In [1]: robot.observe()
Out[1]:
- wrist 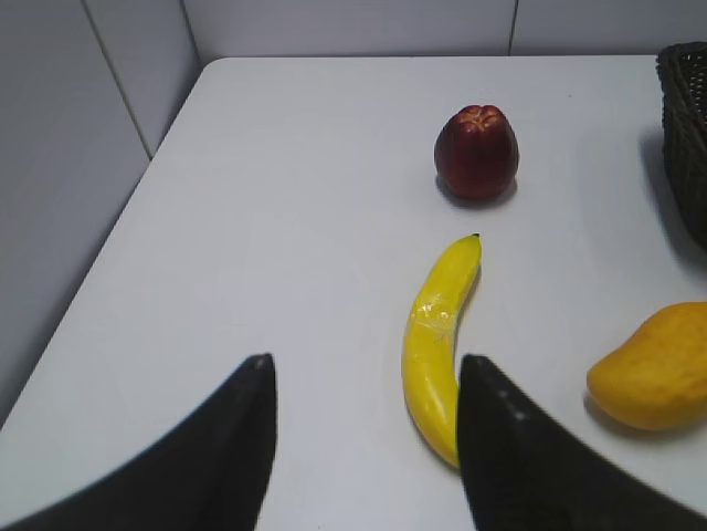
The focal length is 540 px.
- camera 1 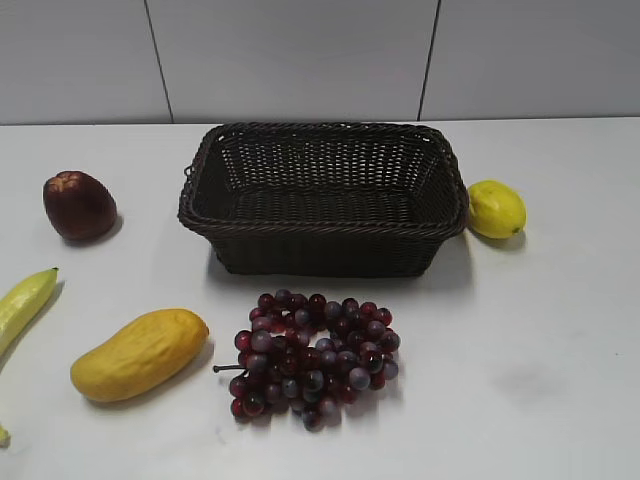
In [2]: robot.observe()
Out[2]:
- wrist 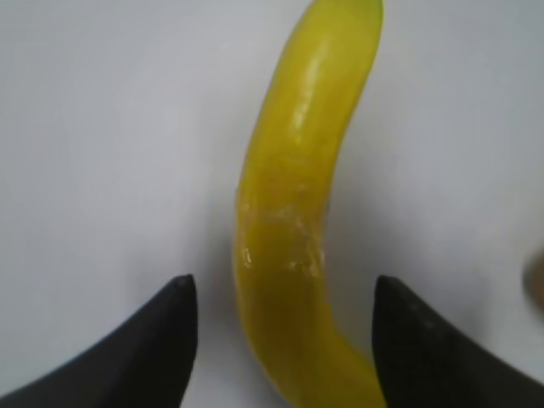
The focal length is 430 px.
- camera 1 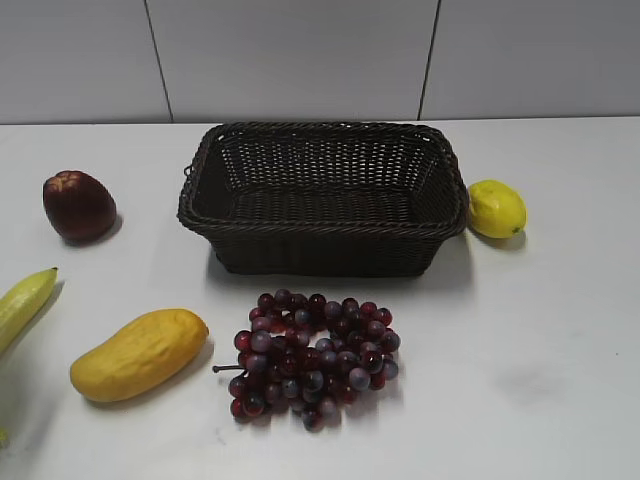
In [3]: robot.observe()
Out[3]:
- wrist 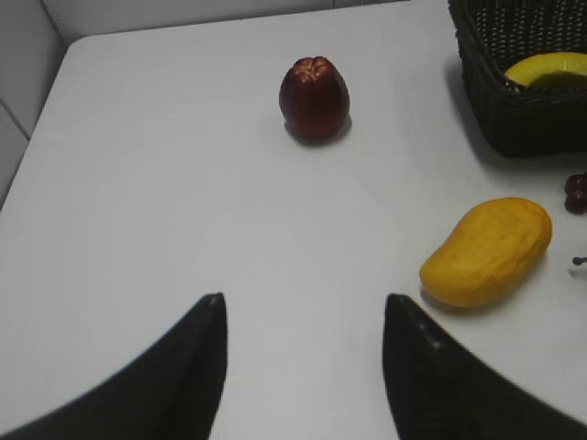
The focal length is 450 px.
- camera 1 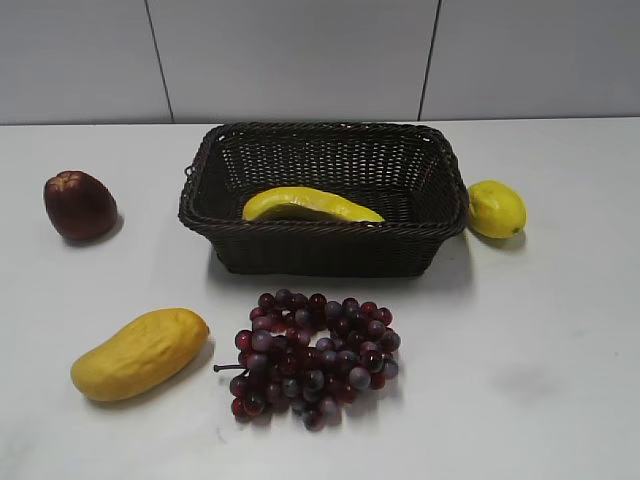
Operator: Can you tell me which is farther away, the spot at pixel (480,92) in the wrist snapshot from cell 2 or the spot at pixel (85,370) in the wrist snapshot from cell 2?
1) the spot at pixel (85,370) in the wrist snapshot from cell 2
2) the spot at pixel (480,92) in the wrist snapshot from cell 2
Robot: 2
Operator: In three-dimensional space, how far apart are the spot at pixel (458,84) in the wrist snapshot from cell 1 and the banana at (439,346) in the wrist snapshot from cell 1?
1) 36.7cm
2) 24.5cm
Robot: 1
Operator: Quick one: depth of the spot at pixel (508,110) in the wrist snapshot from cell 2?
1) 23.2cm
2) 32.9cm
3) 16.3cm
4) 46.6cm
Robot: 3
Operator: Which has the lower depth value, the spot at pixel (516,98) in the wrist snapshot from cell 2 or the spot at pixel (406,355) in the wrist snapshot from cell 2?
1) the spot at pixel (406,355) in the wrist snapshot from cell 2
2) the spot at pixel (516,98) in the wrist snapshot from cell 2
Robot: 1
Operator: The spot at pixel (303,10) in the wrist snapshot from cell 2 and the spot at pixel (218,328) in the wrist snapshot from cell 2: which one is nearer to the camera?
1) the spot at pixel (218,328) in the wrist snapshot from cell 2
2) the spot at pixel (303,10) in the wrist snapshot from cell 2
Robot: 2
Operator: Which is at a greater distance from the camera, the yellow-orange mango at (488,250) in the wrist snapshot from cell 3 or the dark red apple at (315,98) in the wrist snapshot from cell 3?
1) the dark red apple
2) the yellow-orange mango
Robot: 1
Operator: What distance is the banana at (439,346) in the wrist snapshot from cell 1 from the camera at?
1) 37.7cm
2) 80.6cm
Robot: 1
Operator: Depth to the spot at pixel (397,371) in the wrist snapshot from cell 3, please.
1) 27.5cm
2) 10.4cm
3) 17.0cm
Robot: 2
